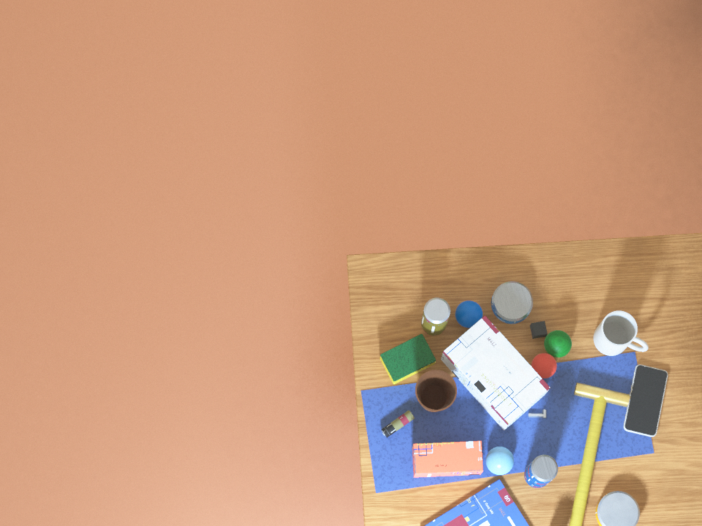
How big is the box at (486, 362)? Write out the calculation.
Real span ~ 19.7 cm
Endpoints: (462, 335), (527, 409)
Apparent span = sqrt((527 - 462)**2 + (409 - 335)**2) = 98 px
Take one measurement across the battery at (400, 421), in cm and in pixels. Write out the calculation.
Real span ~ 7.2 cm
Endpoints: (383, 434), (411, 414)
Apparent span = sqrt((411 - 383)**2 + (434 - 414)**2) = 34 px
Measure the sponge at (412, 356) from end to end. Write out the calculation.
Real span ~ 9.9 cm
Endpoints: (386, 369), (429, 348)
Apparent span = sqrt((429 - 386)**2 + (369 - 348)**2) = 48 px
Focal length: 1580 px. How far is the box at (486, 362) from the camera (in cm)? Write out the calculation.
Distance = focal length * real span / apparent span = 1580 * 19.7 / 98 = 317.6 cm
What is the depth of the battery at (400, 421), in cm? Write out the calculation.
Distance = focal length * real span / apparent span = 1580 * 7.2 / 34 = 334.6 cm
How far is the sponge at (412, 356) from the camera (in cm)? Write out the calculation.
Distance = focal length * real span / apparent span = 1580 * 9.9 / 48 = 325.9 cm
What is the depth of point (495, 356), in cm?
318.4
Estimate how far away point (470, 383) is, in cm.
318.4
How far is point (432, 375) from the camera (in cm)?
319.6
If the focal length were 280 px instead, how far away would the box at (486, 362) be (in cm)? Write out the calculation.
Distance = focal length * real span / apparent span = 280 * 19.7 / 98 = 56.3 cm
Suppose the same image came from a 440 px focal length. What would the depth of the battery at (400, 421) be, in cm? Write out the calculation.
Distance = focal length * real span / apparent span = 440 * 7.2 / 34 = 93.2 cm
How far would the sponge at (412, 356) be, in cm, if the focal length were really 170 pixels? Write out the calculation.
Distance = focal length * real span / apparent span = 170 * 9.9 / 48 = 35.1 cm
